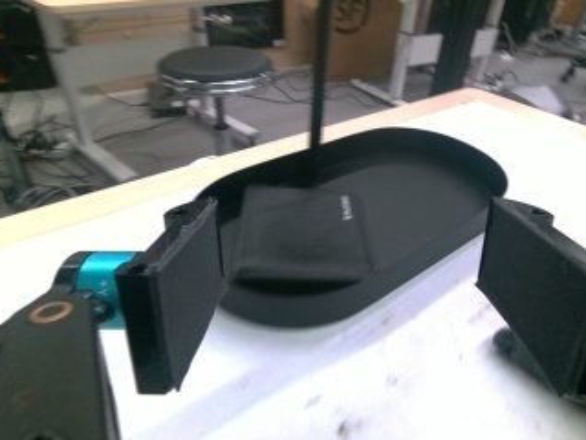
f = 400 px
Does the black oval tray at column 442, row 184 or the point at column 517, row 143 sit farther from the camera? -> The farther one is the point at column 517, row 143.
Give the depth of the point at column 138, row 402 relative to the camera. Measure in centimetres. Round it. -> 21 cm, roughly.
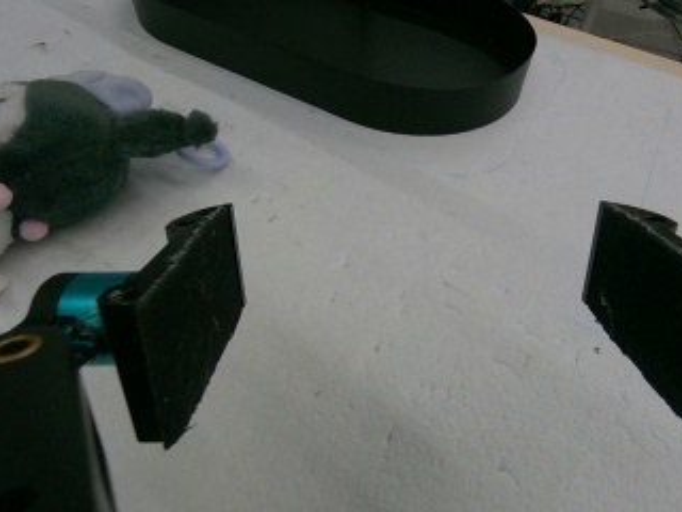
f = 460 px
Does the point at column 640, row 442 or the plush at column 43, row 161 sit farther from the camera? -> The farther one is the plush at column 43, row 161.
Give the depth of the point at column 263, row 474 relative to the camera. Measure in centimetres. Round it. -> 15 cm, roughly.
